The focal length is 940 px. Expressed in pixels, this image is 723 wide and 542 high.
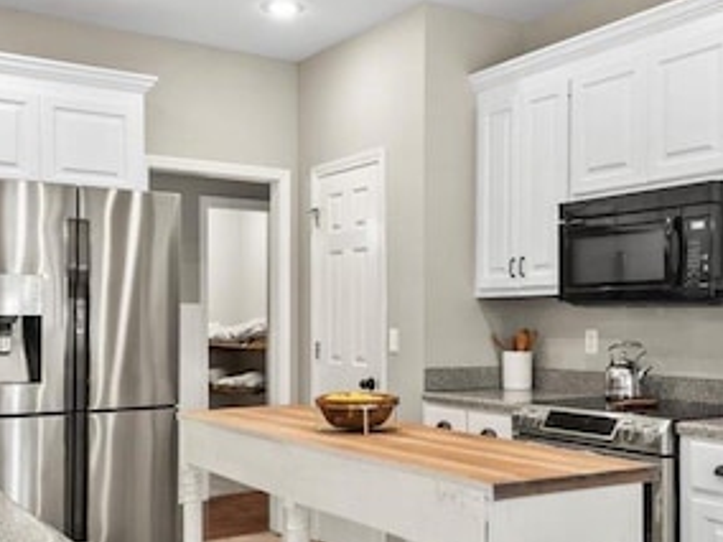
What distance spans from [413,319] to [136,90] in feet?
5.66

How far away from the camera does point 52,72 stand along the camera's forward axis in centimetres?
437

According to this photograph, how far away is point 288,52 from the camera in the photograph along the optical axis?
535 centimetres

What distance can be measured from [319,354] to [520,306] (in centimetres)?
118

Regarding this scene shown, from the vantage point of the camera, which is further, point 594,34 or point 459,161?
point 459,161

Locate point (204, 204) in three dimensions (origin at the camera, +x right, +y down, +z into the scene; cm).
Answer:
(-107, -45, 654)

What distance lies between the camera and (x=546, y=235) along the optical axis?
4.15m

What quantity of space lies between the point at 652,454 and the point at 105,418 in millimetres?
2274

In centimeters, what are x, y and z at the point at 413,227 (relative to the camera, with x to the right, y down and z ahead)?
(25, -21, 453)

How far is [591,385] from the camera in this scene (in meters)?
4.24

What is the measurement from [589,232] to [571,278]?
0.70 ft

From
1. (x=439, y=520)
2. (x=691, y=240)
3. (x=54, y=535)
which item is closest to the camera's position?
(x=54, y=535)

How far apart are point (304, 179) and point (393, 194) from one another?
93 centimetres

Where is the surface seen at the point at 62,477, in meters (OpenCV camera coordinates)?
(-1.25, 0.86, 3.94)

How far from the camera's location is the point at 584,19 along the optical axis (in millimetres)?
4454

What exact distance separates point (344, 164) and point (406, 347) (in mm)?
1116

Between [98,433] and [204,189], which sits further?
[204,189]

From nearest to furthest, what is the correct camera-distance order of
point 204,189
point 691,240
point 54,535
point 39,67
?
point 54,535
point 691,240
point 39,67
point 204,189

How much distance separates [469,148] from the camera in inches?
182

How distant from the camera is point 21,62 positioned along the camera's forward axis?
4.29 m

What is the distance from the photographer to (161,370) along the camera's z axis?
4172 mm

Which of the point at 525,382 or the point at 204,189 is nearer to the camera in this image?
the point at 525,382

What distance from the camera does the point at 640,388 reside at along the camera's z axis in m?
3.88
